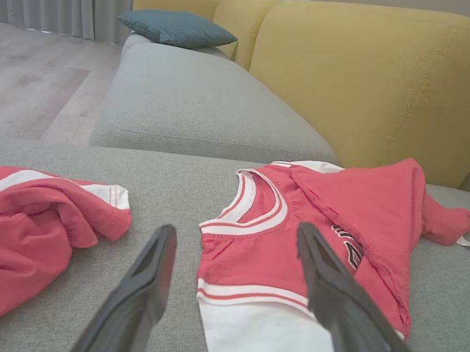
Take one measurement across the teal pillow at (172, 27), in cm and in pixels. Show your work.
Physical size ≈ 65.3 cm
Edges: (118, 16), (236, 40)
Apparent size = √((236 - 118)² + (40 - 16)²) = 120 px
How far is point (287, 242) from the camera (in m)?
0.292
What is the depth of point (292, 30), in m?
1.129
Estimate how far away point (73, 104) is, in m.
1.516
